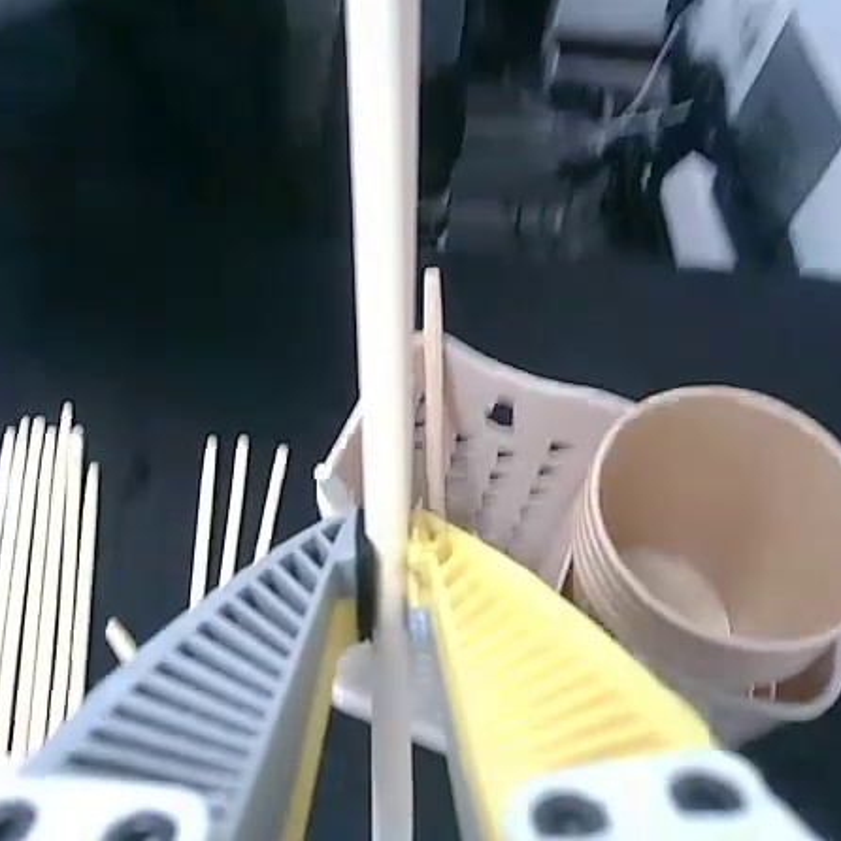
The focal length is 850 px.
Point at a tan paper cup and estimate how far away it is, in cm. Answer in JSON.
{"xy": [728, 534], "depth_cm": 28.8}
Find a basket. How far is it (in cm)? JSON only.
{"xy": [523, 430], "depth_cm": 30.0}
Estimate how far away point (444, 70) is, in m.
0.769
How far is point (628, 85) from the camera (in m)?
1.663
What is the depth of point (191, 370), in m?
0.445
